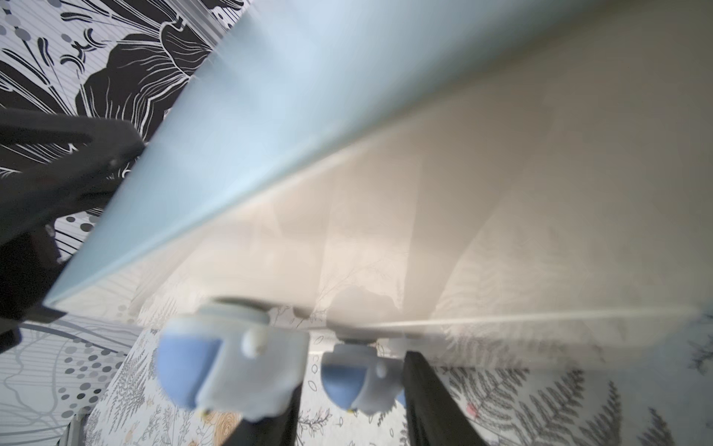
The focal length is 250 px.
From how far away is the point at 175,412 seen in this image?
0.297 meters

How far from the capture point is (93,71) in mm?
421

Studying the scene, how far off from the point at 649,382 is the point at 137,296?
0.199 meters

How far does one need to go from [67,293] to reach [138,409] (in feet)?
1.362

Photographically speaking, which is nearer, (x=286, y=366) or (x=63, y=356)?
(x=286, y=366)

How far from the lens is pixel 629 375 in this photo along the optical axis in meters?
0.110

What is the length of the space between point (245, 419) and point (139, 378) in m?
0.486

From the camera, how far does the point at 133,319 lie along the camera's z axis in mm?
101

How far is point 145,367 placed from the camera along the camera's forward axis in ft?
1.295

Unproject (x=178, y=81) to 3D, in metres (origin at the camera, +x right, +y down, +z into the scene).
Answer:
(-0.350, -0.264, 0.501)

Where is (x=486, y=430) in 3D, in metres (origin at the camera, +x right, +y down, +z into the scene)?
(0.069, 0.101, 0.130)

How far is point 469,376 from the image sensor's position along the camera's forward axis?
0.143 metres

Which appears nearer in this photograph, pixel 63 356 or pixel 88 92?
pixel 88 92

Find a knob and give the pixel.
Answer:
[358,379]

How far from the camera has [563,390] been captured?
0.119m

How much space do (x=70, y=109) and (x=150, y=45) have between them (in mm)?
169

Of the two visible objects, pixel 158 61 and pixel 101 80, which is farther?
pixel 158 61

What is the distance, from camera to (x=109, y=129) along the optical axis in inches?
4.34
